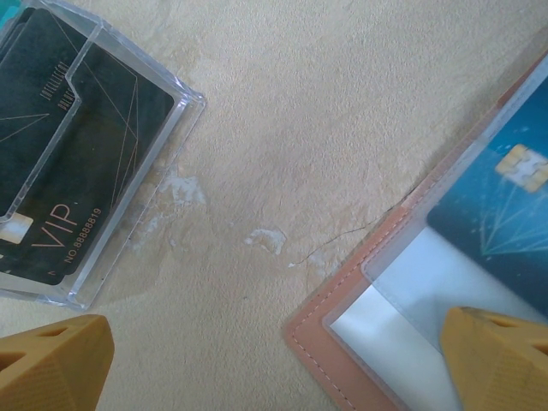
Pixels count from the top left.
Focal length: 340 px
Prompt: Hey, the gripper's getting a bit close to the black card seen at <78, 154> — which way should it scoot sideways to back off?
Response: right

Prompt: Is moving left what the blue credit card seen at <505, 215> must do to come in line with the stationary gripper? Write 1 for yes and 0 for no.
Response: 1

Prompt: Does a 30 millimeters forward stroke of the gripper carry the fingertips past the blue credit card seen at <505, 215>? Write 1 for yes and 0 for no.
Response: 1

